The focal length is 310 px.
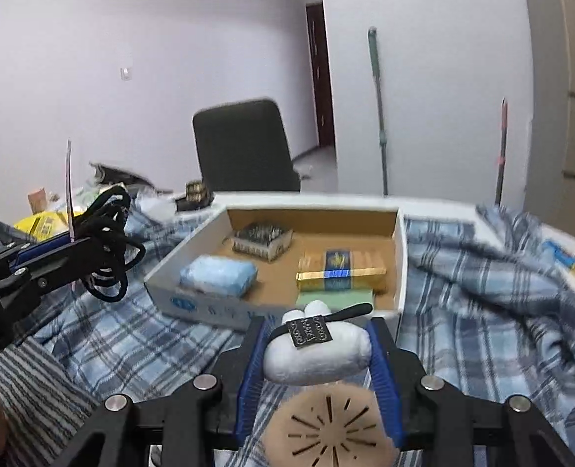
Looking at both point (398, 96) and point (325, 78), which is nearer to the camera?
point (398, 96)

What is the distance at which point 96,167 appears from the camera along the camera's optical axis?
692mm

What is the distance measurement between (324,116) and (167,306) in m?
4.202

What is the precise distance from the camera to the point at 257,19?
264.6 centimetres

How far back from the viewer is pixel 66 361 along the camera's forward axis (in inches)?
9.20

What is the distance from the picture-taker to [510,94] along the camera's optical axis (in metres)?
0.948

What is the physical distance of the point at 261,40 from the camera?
279.5 centimetres

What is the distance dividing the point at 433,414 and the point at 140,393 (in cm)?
22.8

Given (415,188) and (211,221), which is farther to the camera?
(415,188)

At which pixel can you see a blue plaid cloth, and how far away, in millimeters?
(488, 312), 230 millimeters

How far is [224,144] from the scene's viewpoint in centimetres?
115.9

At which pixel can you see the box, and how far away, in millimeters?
[195,307], 266 millimeters

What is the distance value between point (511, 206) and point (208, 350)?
4.825 ft

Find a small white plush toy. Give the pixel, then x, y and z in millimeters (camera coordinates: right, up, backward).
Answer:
[320, 357], at (11, -43, -100)

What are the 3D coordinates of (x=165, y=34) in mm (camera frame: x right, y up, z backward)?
(-937, 1475, -1775)

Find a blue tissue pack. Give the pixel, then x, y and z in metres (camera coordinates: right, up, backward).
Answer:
(218, 275), at (-0.071, -0.042, -0.302)

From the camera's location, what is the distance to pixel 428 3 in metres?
0.942

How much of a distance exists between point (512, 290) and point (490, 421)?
0.672 feet

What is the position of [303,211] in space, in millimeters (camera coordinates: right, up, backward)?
(20, 28, -394)

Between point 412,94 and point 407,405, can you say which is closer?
point 407,405

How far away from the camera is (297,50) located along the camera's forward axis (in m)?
3.461

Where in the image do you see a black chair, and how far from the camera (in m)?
(240, 149), 1.171 m
